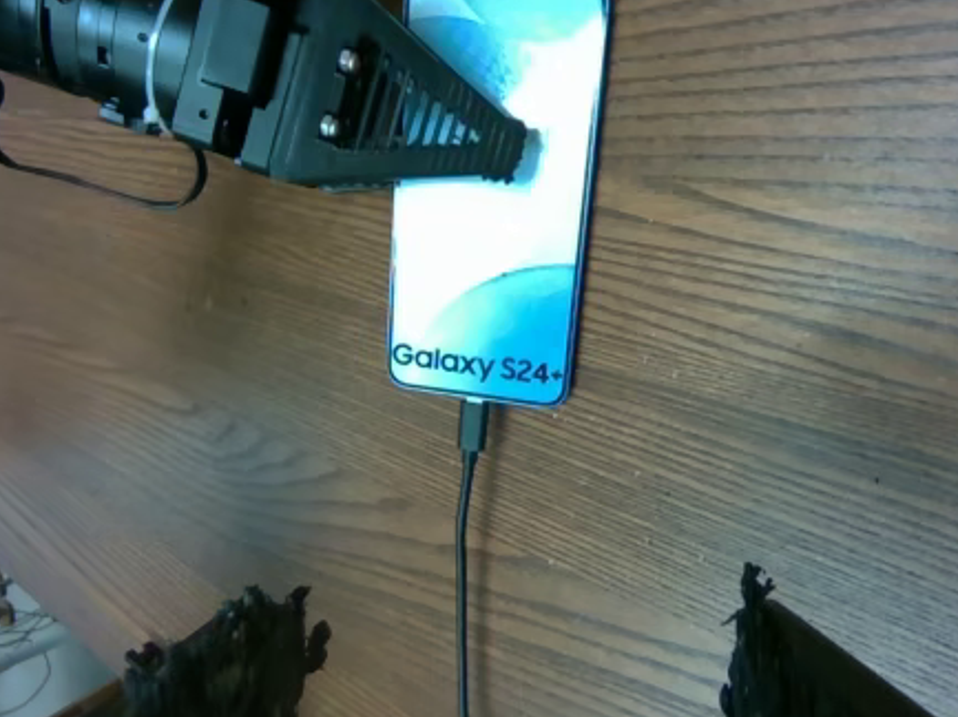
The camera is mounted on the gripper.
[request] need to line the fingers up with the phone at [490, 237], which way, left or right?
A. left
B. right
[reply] A
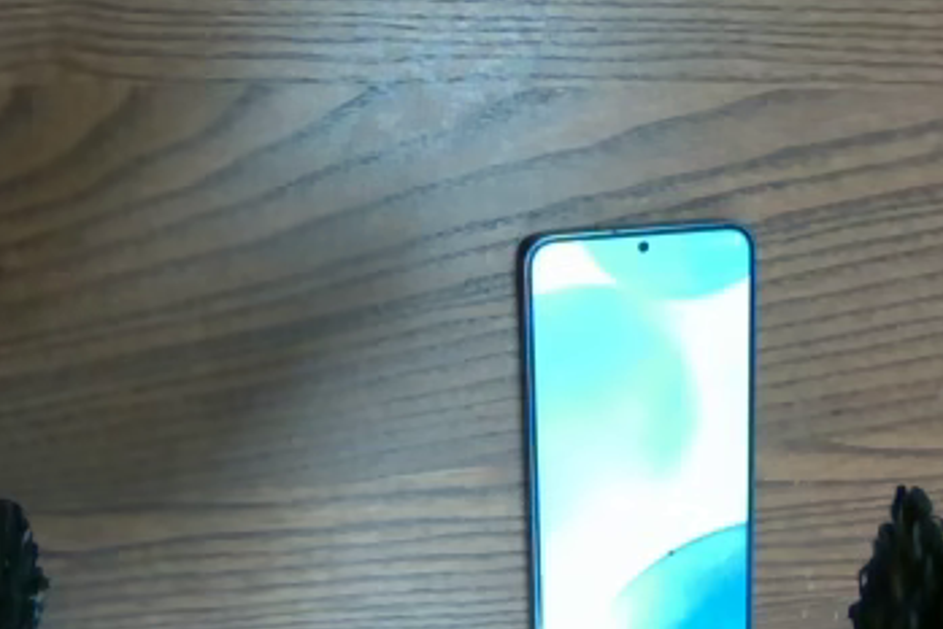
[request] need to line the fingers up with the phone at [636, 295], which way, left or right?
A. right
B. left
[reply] A
